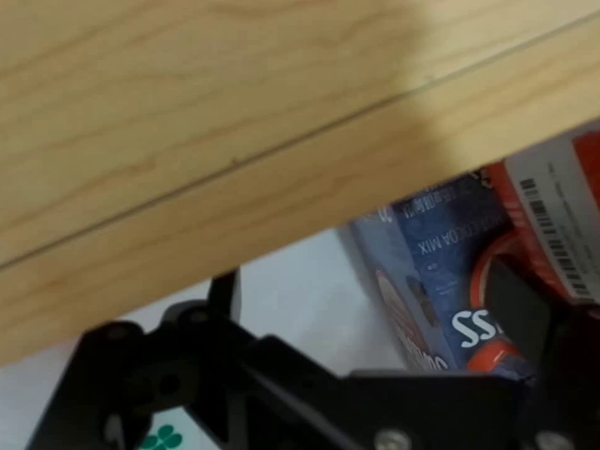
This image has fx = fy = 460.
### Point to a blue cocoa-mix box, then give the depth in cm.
(434, 275), 21.1 cm

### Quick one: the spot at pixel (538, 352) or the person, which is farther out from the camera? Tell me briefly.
The camera can't see the person from here.

